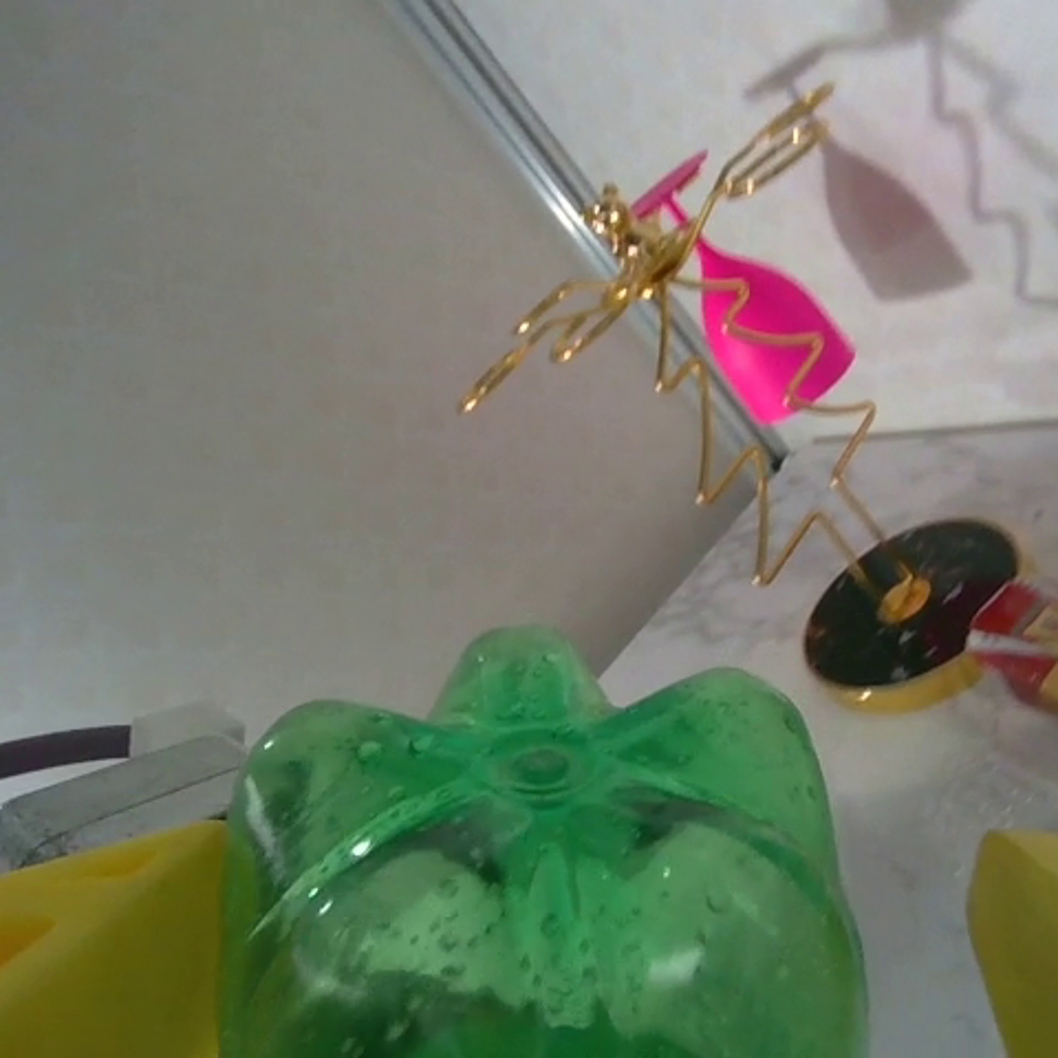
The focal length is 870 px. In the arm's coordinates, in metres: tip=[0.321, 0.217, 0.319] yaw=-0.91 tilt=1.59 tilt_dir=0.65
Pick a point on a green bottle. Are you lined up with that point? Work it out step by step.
Green bottle: at (543, 871)
Where the gripper would land if lowered vertically: (613, 871)
Gap right in the image ~ 0.005 m (measured in the arm's xy plane; from this camera angle, the point appears left of the landing spot)
Gap up in the image ~ -0.018 m
Image right, in the arm's axes = (cos(yaw), sin(yaw)) = (cos(-0.91), sin(-0.91)) = (0.614, -0.790)
Image up, in the arm's axes = (-sin(yaw), cos(yaw)) = (0.790, 0.614)
Move = gap right * image right + gap up * image up = 0.005 * (0.614, -0.790) + (-0.018) * (0.790, 0.614) = (-0.011, -0.015) m
Target = tip + move = (0.321, 0.217) + (-0.011, -0.015) = (0.310, 0.202) m
Length of the move = sqrt((-0.011)**2 + (-0.015)**2) = 0.019 m
Lined up (within 0.02 m)? 0.019 < 0.02, so yes
